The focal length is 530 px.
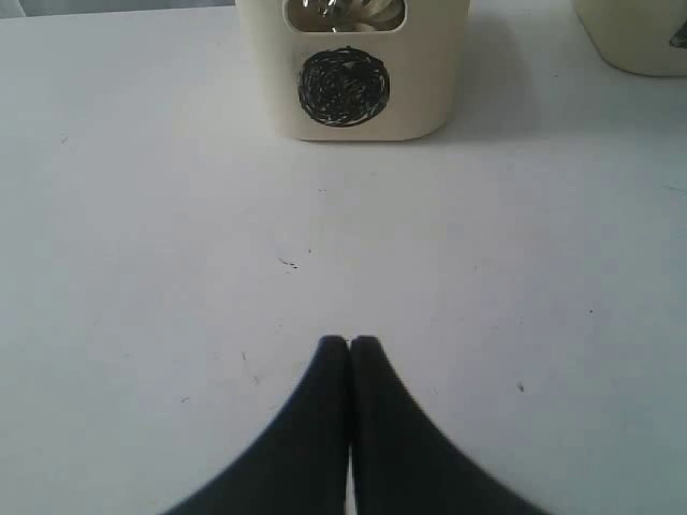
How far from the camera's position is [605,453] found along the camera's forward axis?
235mm

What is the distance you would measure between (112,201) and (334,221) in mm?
166

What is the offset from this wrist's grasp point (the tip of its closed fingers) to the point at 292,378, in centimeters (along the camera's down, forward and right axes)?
(4.2, 15.0, -2.7)

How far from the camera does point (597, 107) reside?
44.6cm

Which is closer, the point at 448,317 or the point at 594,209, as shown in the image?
the point at 448,317

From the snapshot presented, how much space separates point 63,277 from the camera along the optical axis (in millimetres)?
333

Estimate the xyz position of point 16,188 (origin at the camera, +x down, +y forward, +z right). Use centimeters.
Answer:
(-3.5, 40.6, -24.7)

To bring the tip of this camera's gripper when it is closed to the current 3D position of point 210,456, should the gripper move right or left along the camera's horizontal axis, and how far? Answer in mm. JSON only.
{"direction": "left", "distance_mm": 61}

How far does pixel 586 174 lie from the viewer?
0.384 metres

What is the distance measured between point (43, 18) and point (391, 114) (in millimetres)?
516

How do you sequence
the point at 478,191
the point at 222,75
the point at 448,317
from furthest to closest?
the point at 222,75 → the point at 478,191 → the point at 448,317

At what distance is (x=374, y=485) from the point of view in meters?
0.066

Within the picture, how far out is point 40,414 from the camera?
0.862ft

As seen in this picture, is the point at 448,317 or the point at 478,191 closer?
the point at 448,317

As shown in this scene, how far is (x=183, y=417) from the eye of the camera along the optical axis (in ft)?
0.843

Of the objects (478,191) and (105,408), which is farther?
(478,191)

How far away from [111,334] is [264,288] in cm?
8.8

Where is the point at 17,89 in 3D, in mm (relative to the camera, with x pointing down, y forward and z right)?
(-142, 525, -318)

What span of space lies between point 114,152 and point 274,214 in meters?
0.163

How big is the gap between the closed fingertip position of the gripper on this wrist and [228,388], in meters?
0.166

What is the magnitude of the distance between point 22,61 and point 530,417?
60.0 centimetres

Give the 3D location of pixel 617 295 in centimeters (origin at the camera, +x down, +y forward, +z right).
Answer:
(3.5, 30.1, 15.6)

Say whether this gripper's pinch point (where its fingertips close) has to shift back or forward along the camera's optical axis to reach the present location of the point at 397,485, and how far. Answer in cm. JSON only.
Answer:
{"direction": "back", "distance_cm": 5.5}

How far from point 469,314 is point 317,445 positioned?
233mm

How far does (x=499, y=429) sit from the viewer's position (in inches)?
9.64

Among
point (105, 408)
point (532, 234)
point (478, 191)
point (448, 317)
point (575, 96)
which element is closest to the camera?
point (105, 408)

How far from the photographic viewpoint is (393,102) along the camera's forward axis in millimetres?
390
